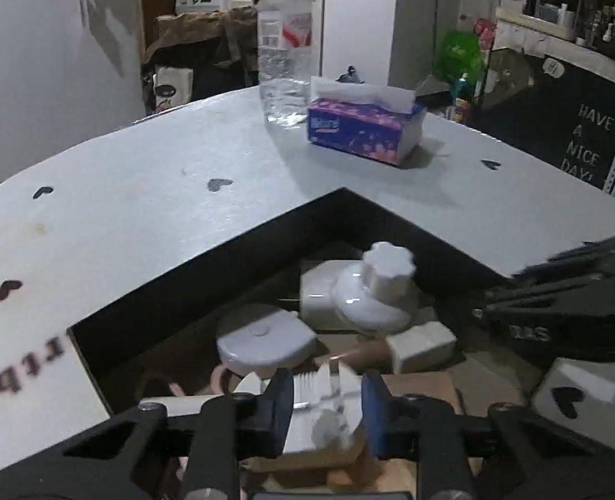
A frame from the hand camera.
1. Give me the range from the camera to pixel (x=16, y=234). Use cm. Number only.
35.5
2. Which one is farther, camera-wise: the open black box seen at (x=382, y=215) or pixel (x=537, y=466)?
open black box seen at (x=382, y=215)
3. Work out how much farther pixel (x=610, y=35) lies from the camera than pixel (x=227, y=145) does. Use cm. Number only.
48.8
4. What's the 3D distance pixel (x=227, y=145) to the open black box seen at (x=382, y=215) (cm)? Number only.
29.2
5. Seen from the camera, which is farther off, pixel (x=163, y=432) or pixel (x=581, y=237)?
pixel (x=581, y=237)
6. How much distance separates the camera from pixel (x=351, y=85) (cm)? Number only.
44.0
7. Next, the distance between pixel (x=581, y=237) and pixel (x=16, y=234). Use cm. Number only.
57.9
